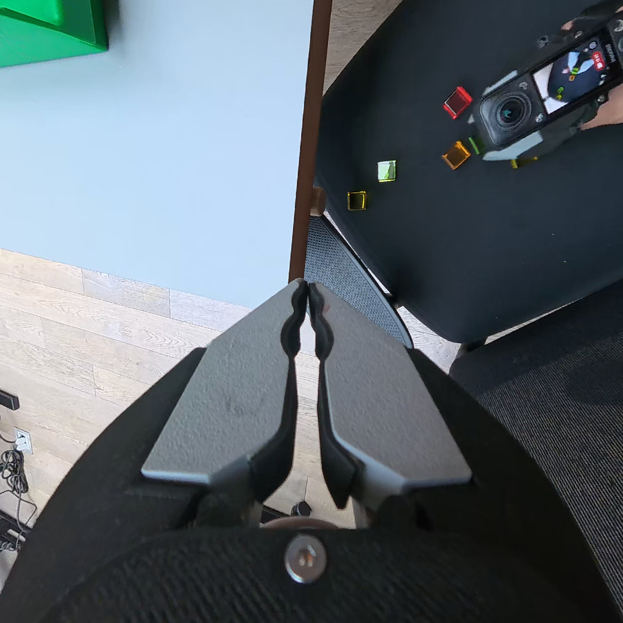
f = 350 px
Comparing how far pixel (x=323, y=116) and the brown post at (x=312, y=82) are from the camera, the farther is pixel (x=323, y=116).
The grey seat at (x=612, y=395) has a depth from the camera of 31 centimetres.
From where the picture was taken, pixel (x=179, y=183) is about 28 centimetres away.
